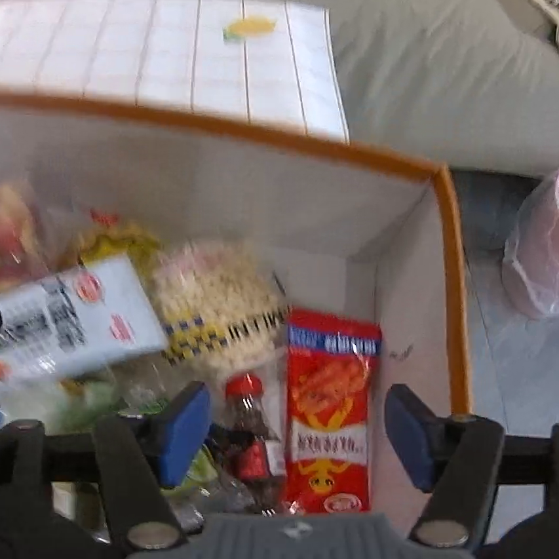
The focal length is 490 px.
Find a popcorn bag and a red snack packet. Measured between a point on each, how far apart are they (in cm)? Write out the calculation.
Popcorn bag: pixel (217, 294), depth ≈ 27.4 cm
Red snack packet: pixel (329, 413), depth ≈ 27.7 cm
Gap in the image plane ≈ 9.4 cm
Depth gap = 27.7 - 27.4 = 0.3 cm
Distance = √(gap in the image plane² + depth gap²) = √(9.4² + 0.3²) = 9.4 cm
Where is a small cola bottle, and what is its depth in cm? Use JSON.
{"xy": [251, 438], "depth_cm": 24.2}
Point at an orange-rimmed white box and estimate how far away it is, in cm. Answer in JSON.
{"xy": [202, 124], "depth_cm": 23.9}
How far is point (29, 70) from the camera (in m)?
0.372
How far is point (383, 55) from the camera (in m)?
0.602
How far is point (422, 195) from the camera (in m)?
0.274
